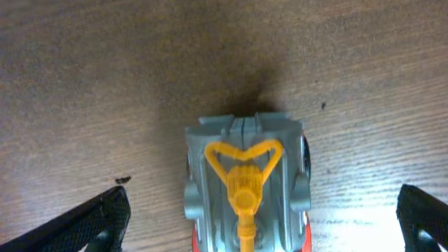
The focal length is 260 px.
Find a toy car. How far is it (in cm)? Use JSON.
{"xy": [248, 202], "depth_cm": 8.2}
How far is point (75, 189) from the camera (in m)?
0.162
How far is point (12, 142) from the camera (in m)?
0.158
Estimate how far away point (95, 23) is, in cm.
15.1
